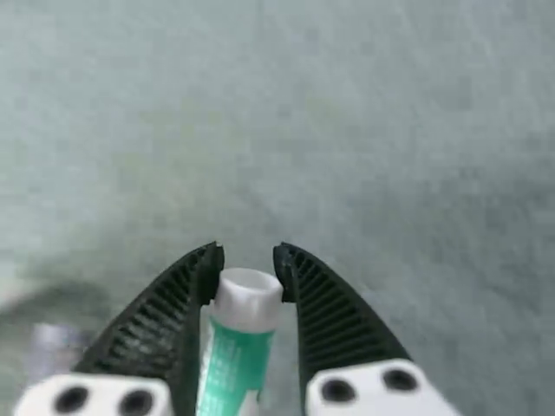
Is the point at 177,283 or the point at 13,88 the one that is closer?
the point at 177,283

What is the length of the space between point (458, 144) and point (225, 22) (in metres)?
0.15

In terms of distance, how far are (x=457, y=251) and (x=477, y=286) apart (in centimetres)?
1.6

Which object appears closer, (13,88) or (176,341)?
(176,341)

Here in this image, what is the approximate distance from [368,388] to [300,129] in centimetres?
14.8

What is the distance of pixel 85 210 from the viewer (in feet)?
0.76

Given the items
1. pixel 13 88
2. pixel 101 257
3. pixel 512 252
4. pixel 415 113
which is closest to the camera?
pixel 512 252

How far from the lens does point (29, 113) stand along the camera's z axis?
26.7 centimetres

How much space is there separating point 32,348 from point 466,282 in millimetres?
226

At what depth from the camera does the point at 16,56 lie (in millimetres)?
287

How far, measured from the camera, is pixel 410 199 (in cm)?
17.9

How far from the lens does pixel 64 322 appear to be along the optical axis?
21.7cm

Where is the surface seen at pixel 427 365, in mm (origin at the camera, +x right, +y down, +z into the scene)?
(63, 66, 162)

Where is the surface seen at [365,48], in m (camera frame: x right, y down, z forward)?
(0.048, -0.081, 0.205)

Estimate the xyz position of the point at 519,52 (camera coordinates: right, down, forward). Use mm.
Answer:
(115, -70, 183)

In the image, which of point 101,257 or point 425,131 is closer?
point 425,131

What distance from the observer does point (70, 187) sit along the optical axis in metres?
0.24

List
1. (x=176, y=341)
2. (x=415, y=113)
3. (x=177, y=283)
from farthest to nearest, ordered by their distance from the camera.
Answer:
(x=415, y=113) → (x=177, y=283) → (x=176, y=341)

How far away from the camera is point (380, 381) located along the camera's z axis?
0.253 ft

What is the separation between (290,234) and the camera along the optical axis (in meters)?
0.19

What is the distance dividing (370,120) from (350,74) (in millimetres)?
28

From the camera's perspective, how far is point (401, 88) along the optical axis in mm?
194

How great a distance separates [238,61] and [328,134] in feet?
0.24
